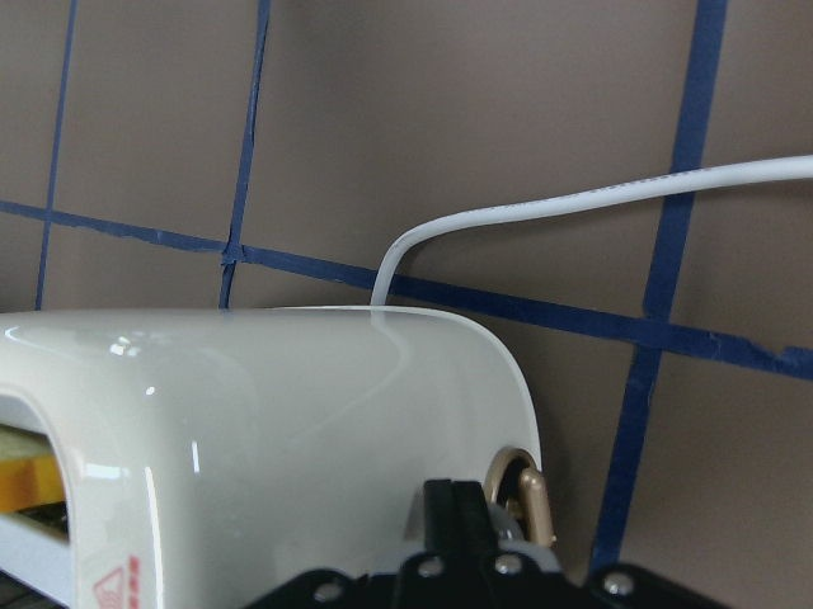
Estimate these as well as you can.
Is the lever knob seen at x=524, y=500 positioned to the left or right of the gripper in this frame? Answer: Right.
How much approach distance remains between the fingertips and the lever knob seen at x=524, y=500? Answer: 0.032 m.
